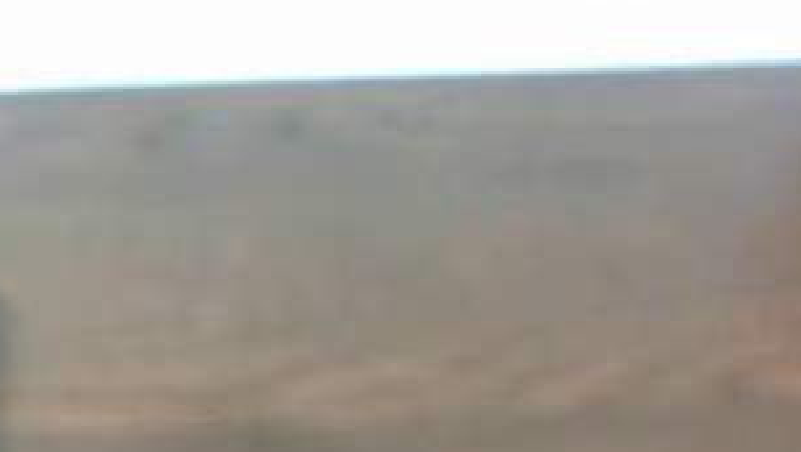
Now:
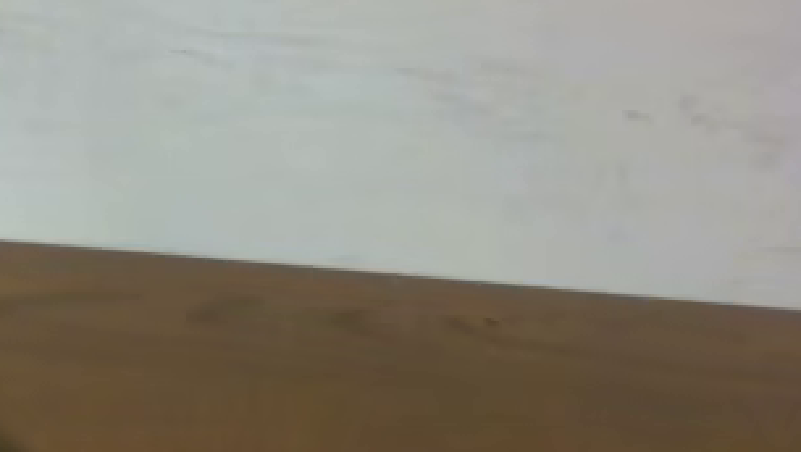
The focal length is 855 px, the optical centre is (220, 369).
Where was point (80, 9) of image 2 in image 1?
out of view
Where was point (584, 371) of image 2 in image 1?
[513, 154]
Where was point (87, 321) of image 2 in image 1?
[37, 162]
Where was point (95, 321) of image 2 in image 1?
[44, 161]
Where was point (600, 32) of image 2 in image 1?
out of view
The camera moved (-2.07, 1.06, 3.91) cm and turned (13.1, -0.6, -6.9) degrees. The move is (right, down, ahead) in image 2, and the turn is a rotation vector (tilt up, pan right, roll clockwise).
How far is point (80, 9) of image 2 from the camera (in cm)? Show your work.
Same point in image 1: out of view, so can't triangulate
Depth by eye ≈ 51.9 cm
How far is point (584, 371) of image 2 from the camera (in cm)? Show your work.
Same point in image 1: (513, 154)
Lens distortion: small
Corrected for the turn = (513, 154) rotated by (-13.1, 0.6, 6.9) degrees = (527, 389)
Disparity in x = 527 - 584 = -57 px
Pixels from centre = 527 - 220 = 307 px
Depth = (focal length * move right - pixels from centre * move ahead) / disparity = (855 * (-2.07) - 307 * 3.91) / (-57) = (-1769.85 - 1200.37) / (-57) = -2970.22 / (-57) = 52.1 cm
